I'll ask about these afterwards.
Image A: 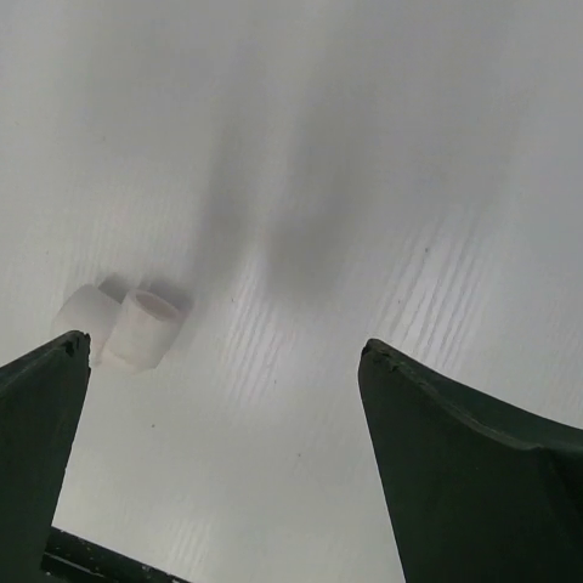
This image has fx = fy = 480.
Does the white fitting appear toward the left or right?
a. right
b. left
b.
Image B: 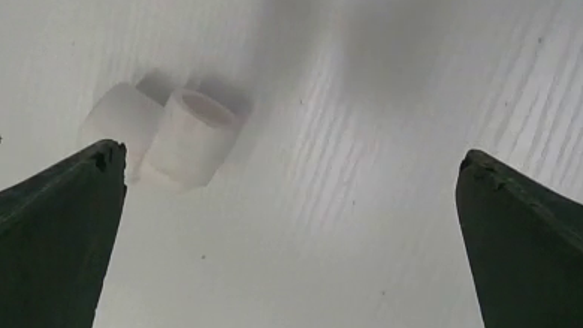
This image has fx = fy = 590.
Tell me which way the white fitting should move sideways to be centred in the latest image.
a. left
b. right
b.
